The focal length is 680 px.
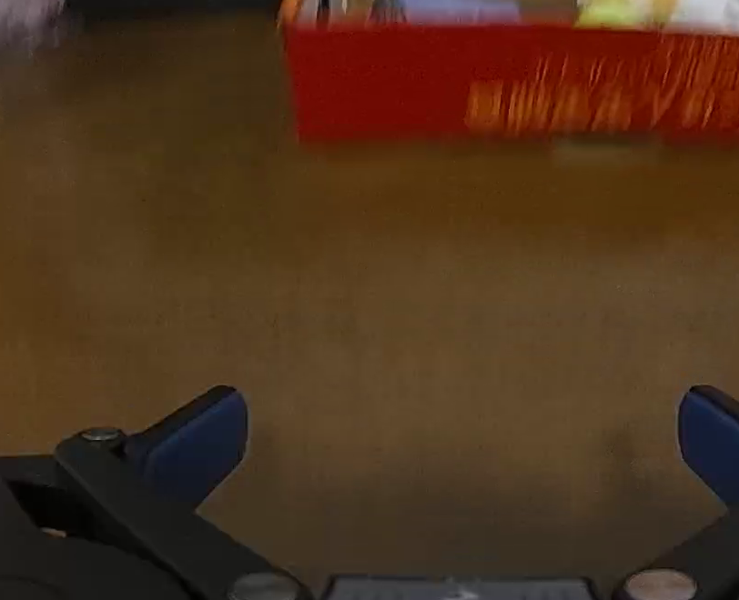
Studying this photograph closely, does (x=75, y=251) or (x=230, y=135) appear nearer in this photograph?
(x=75, y=251)

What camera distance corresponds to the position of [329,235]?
293mm

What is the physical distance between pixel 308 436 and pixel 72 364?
0.327ft

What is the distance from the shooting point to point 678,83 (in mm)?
305

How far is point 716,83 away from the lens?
0.302 metres

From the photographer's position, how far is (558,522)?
0.609 feet

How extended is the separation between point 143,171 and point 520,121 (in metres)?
0.198

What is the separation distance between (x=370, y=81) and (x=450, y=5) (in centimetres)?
18.4

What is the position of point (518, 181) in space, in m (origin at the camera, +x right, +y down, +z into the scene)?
(0.071, -0.056, 0.316)

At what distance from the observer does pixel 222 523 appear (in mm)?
193

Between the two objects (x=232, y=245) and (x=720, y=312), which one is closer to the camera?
(x=720, y=312)

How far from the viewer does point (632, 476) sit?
0.637 ft

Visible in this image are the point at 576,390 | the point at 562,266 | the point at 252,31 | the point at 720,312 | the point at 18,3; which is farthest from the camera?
the point at 18,3

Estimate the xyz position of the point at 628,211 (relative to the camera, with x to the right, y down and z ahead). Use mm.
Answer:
(118, -40, 295)

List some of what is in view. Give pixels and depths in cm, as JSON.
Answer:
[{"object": "purple cloth", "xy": [452, 2], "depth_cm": 46.3}, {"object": "red cardboard box", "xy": [578, 96], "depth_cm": 31.5}]

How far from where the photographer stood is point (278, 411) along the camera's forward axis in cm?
22.4

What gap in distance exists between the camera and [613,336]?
0.238 meters

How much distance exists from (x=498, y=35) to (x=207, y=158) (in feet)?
0.531
